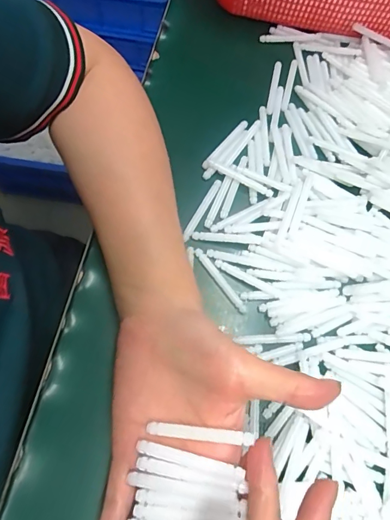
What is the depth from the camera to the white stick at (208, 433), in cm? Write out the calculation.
Opposite edges: (146, 427), (255, 440)
Actual size parallel to the image plane ≈ 5.8 cm
Size in the image = √((255 - 146)² + (440 - 427)²) = 110 px
Focal length ≈ 410 px
Distance from the camera = focal length · actual size / size in the image = 410 · 5.8 / 110 = 21.6 cm
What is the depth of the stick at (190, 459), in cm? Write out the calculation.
Opposite edges: (137, 450), (243, 481)
Actual size parallel to the image plane ≈ 5.7 cm
Size in the image = √((243 - 137)² + (481 - 450)²) = 110 px
Distance from the camera = focal length · actual size / size in the image = 410 · 5.7 / 110 = 21.2 cm
